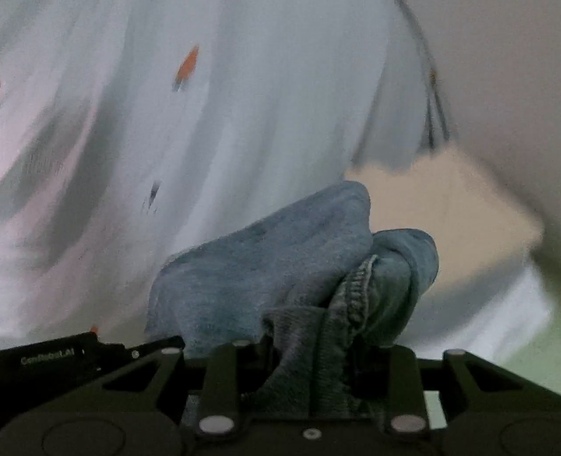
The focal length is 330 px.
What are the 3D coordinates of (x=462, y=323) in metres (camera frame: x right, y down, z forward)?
(0.198, 0.103, 0.309)

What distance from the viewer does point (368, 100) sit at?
46.9cm

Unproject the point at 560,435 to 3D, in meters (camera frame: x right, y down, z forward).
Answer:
(0.051, 0.038, 0.034)

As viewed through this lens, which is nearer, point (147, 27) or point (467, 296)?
point (467, 296)

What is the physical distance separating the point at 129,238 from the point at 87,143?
0.547ft

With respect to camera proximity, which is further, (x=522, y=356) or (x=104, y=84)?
(x=104, y=84)

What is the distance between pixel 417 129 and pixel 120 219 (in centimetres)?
50.1

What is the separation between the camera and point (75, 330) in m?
0.50

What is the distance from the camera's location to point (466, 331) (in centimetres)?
30.5

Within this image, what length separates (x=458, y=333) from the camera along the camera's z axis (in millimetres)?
309

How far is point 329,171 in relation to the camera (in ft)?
1.64

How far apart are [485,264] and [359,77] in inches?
12.90

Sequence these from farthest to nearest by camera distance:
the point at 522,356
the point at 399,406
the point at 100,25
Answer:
the point at 100,25 → the point at 522,356 → the point at 399,406

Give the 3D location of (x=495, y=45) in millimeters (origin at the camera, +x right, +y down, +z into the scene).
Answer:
(255, -233, 296)

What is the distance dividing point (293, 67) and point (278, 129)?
0.10m

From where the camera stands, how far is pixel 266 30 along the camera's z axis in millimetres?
423

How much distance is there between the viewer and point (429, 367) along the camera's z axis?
0.258 feet

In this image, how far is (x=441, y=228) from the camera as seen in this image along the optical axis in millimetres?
319

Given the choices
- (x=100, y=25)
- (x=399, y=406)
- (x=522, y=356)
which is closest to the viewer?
(x=399, y=406)

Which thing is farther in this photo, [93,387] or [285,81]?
[285,81]

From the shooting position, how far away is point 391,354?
0.08 meters

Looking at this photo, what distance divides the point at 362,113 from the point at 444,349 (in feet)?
1.17

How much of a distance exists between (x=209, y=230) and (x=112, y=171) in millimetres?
182
